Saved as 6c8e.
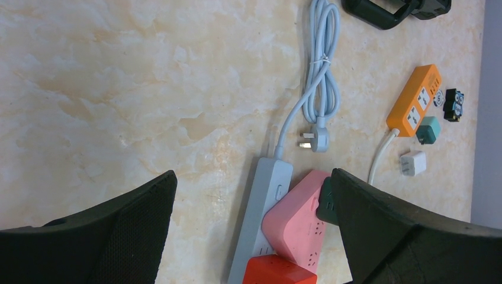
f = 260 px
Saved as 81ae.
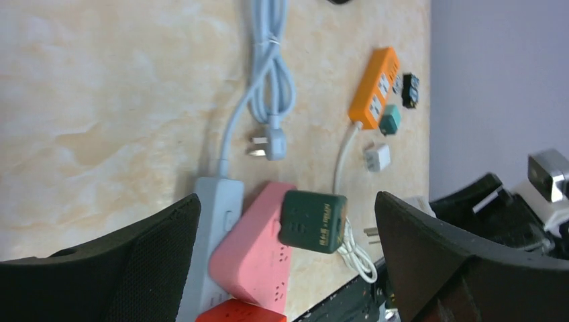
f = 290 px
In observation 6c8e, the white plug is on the right.
